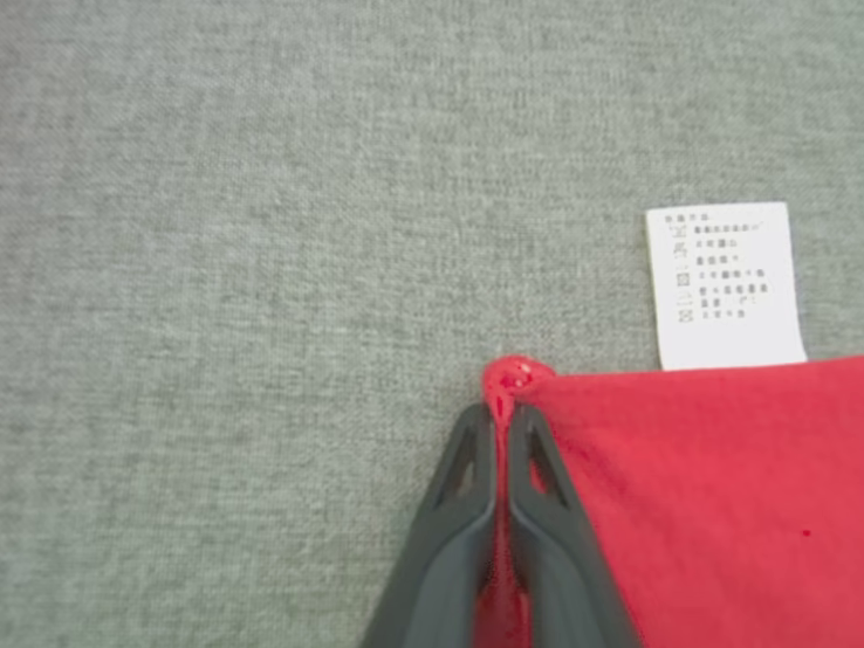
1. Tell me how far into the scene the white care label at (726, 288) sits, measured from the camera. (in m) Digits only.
0.100
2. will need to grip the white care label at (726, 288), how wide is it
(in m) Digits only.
0.026
